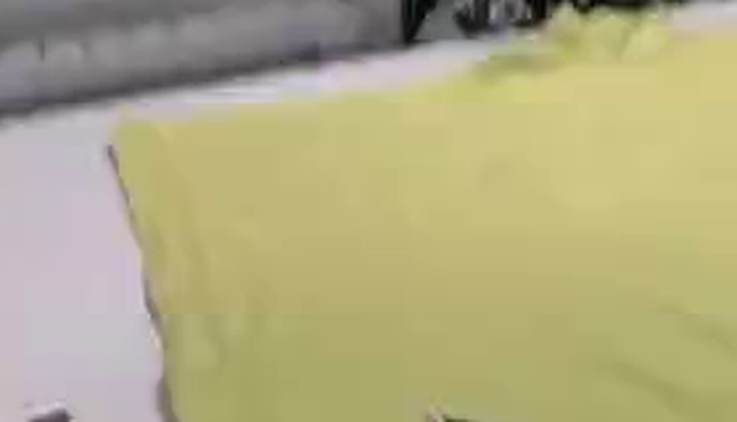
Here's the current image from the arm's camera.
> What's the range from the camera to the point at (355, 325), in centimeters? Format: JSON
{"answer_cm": 35.1}
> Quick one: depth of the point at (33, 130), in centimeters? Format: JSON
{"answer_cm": 59.8}
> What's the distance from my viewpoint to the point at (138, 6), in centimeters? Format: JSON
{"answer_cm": 126.9}
